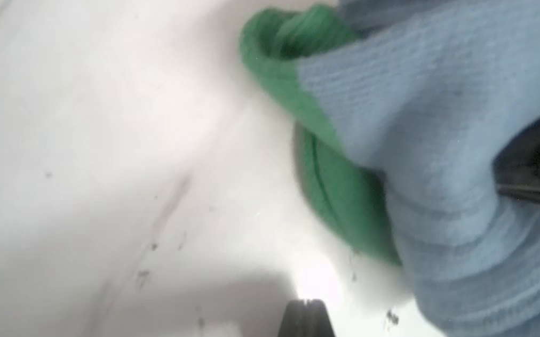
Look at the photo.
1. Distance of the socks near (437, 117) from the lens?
The camera is 6.9 cm from the socks near (437, 117).
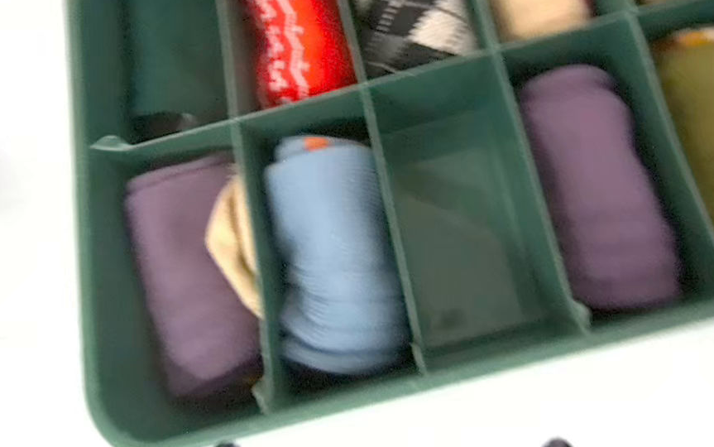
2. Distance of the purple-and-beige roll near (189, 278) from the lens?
The camera is 24.9 cm from the purple-and-beige roll near (189, 278).
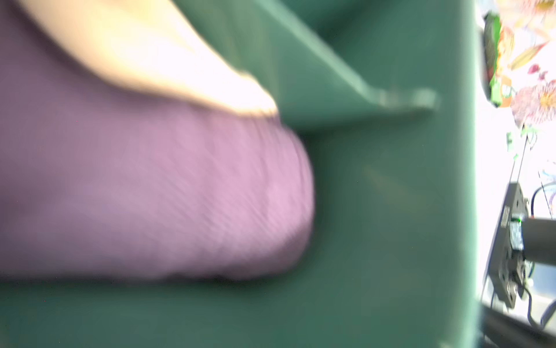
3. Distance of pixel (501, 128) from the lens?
The camera is 35.5 cm from pixel (501, 128).
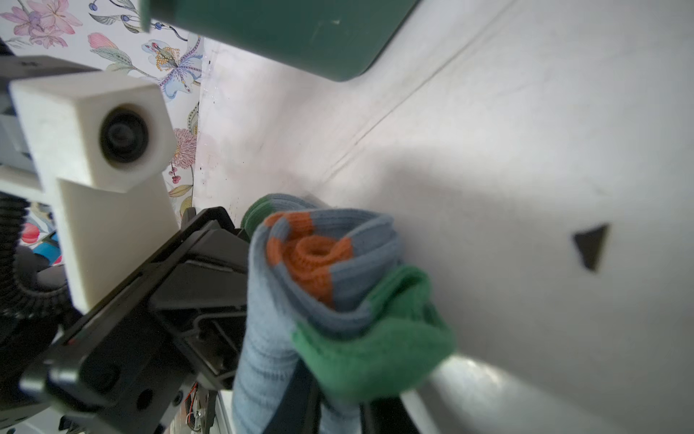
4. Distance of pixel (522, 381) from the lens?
The camera is 6.4 cm from pixel (522, 381).
